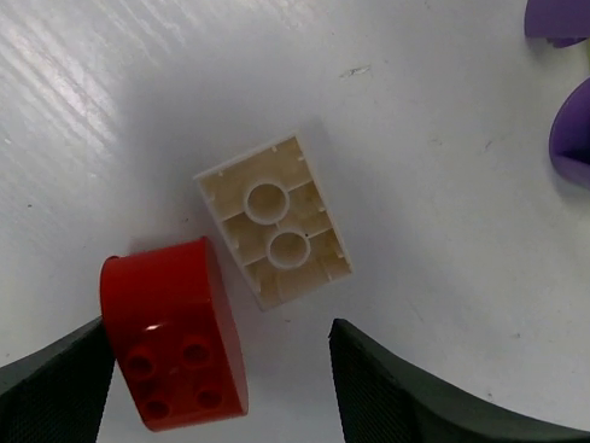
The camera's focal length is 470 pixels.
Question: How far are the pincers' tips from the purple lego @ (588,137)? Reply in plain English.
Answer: Measured at the fingertips, my distance to the purple lego @ (588,137) is 12.9 cm.

